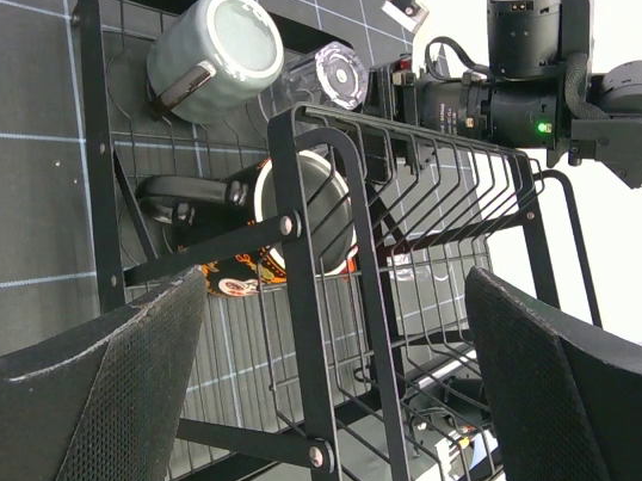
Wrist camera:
Drag the mug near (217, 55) horizontally toward the nearest side edge of the frame. Which of its sides is at the front, right or left? -> Left
Suppose a camera move to centre the mug is too small. Which side of centre will the mug still be on, left or right? -> Left
